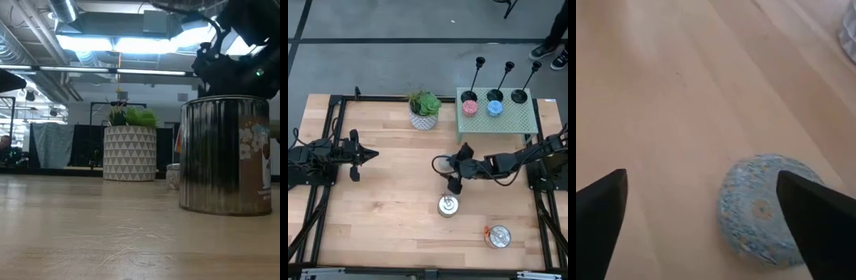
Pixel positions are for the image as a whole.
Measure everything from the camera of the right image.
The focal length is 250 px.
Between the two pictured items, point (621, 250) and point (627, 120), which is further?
point (627, 120)

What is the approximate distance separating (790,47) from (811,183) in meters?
0.210

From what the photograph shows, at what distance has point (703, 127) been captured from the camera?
0.689 feet

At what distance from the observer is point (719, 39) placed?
26.7 cm

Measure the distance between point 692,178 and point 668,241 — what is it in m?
0.047

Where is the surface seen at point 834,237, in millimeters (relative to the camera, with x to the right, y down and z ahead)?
(34, 28, 78)

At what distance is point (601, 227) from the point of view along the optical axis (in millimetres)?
75

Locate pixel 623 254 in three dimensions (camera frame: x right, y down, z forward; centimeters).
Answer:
(-5.9, 7.3, 15.5)

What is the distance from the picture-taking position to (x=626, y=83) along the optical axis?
226 mm

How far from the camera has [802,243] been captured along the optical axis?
0.309 feet

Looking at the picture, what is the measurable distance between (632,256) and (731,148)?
0.345 ft

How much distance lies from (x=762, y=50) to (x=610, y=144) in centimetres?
17.5

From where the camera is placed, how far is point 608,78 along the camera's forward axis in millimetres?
227

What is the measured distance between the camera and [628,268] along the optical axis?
0.498ft

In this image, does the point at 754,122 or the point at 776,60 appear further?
the point at 776,60

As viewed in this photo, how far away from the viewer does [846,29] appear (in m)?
0.261

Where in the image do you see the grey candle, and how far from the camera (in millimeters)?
(764, 208), 143 millimeters
